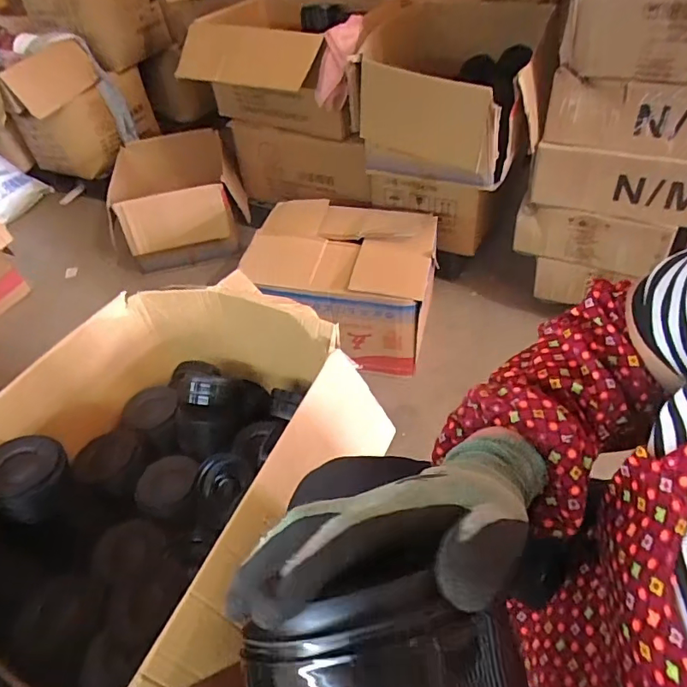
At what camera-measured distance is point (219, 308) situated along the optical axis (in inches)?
39.46

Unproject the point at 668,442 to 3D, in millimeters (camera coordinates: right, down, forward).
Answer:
(181, 55, 277)

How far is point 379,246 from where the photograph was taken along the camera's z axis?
1.58 metres

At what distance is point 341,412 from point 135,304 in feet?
1.62

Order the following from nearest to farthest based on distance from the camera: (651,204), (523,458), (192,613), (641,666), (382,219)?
(641,666) → (523,458) → (192,613) → (651,204) → (382,219)

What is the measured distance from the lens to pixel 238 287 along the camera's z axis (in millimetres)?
1103

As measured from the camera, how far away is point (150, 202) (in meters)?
1.97

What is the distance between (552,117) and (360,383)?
3.400 ft

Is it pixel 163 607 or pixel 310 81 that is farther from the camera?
pixel 310 81

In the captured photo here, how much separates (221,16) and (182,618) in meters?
2.45

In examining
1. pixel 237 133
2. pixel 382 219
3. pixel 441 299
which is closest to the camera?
pixel 382 219

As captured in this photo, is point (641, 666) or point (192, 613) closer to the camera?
point (641, 666)

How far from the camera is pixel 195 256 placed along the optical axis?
234.4 centimetres

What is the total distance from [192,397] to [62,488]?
10.99 inches

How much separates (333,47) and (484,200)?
68.4 centimetres

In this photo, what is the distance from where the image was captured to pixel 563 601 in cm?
38.5

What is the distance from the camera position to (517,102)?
132.5cm

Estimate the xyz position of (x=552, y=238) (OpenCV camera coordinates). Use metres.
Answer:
(0.668, -0.338, 1.581)

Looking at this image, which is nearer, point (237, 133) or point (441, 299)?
point (441, 299)

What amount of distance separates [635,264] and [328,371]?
1.17 metres

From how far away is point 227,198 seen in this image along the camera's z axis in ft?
7.00

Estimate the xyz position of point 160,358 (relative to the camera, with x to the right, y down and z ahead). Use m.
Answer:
(-0.400, 0.031, 1.088)

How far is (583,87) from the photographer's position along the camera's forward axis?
1.28 m
